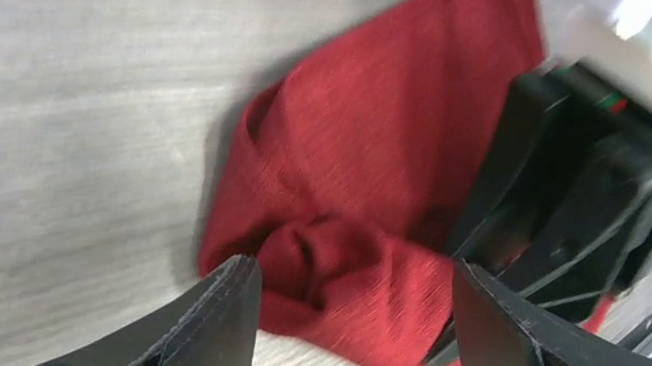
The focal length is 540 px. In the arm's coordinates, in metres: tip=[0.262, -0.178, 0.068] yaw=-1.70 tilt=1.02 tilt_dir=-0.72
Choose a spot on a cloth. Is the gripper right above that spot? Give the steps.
Cloth: at (355, 159)
Where the gripper would land: (272, 252)
Error right in the image ≈ 0.049 m
Error up in the image ≈ 0.031 m
Image right, in the arm's axes = (cos(yaw), sin(yaw)) = (cos(-1.70), sin(-1.70)) = (-0.129, -0.992)
Image up, in the arm's axes = (-sin(yaw), cos(yaw)) = (0.992, -0.129)
Move = error right × image right + error up × image up = 0.049 × (-0.129, -0.992) + 0.031 × (0.992, -0.129) = (0.024, -0.053) m
New position = tip + move = (0.262, -0.178) + (0.024, -0.053) = (0.286, -0.231) m
Length of the move = √(0.024² + (-0.053)²) = 0.058 m
Lined up (within 0.02 m)? 0.058 ≥ 0.02, so no
